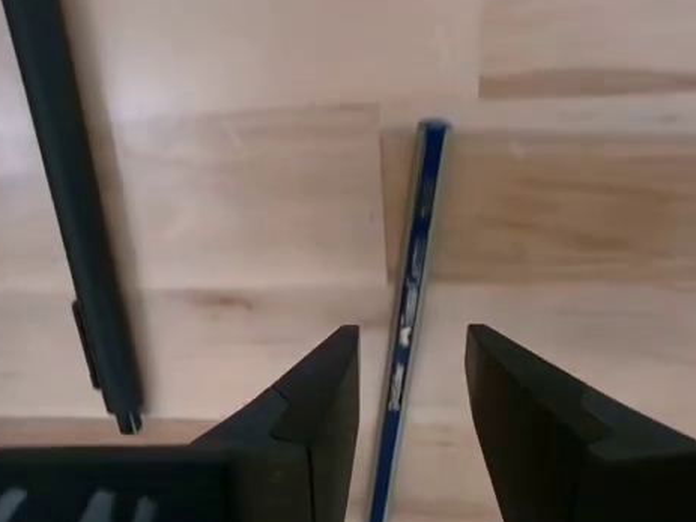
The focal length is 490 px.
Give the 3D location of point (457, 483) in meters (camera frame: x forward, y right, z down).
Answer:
(0.148, 0.034, 0.069)

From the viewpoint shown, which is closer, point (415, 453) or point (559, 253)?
point (559, 253)

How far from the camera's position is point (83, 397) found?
151mm

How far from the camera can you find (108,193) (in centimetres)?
12.2

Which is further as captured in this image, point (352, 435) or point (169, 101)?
point (169, 101)

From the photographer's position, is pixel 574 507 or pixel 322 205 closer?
pixel 574 507

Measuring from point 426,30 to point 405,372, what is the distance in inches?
3.34

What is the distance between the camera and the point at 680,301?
0.115 meters

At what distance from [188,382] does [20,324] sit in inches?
1.97

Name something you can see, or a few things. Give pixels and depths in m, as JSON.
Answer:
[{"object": "black pen", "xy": [68, 215], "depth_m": 0.121}, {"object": "dark blue pencil", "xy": [412, 276], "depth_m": 0.121}]

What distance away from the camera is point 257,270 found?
126 millimetres

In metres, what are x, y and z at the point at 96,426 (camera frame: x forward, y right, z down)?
(0.155, -0.078, 0.052)

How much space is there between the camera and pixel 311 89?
0.348 ft

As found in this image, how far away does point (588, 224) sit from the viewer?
11.1cm

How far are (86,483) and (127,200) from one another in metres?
0.098

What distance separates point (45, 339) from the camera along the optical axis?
5.64 inches

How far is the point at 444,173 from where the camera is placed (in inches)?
4.32
